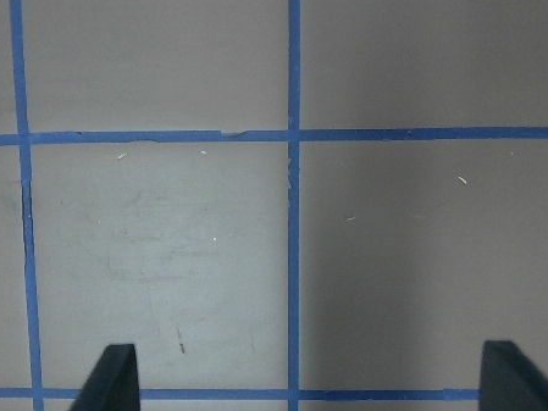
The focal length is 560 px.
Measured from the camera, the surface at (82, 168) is 49.6 centimeters away.
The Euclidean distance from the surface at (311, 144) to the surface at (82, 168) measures 20.3 centimeters.
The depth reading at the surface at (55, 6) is 48.5 centimeters.
